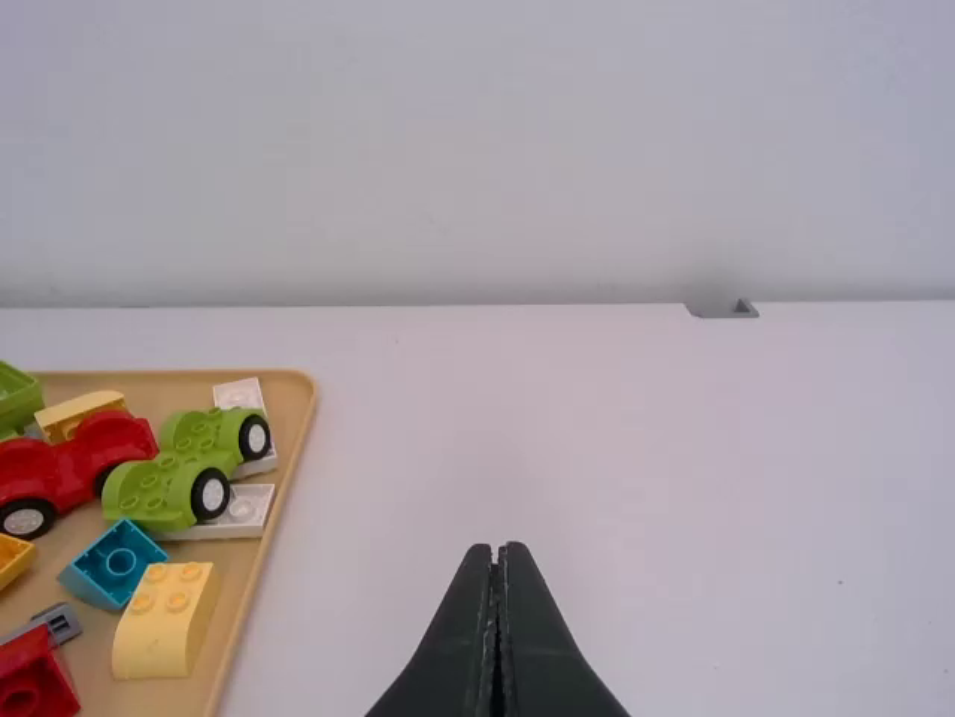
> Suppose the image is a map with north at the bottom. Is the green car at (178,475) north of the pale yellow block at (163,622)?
No.
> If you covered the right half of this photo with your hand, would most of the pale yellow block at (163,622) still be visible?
Yes.
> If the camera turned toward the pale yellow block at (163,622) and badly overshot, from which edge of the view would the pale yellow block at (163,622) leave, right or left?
Right.
